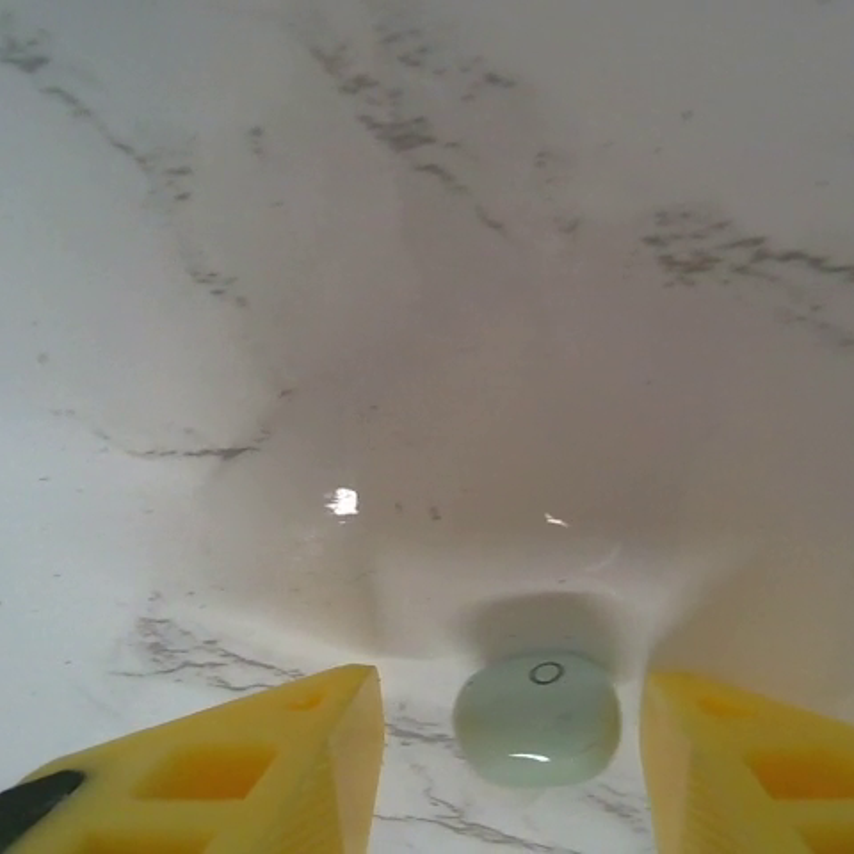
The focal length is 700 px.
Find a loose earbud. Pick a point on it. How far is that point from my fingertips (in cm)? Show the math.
Where the fingertips would meet: pixel (511, 699), depth ≈ 9.3 cm
Loose earbud: pixel (539, 717), depth ≈ 8.7 cm
Ahead = object depth − fingertip depth = 8.7 − 9.3 = -0.6 cm
Right of the fingertips ≈ 0.3 cm
Down from the fingertips ≈ 0.0 cm
Straight-line distance = √(ahead² + right² + down²) = √((-0.6)² + 0.3² + 0.0²) = 0.7 cm
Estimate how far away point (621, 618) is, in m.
0.09
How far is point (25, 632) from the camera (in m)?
0.11
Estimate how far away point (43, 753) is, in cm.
13.0
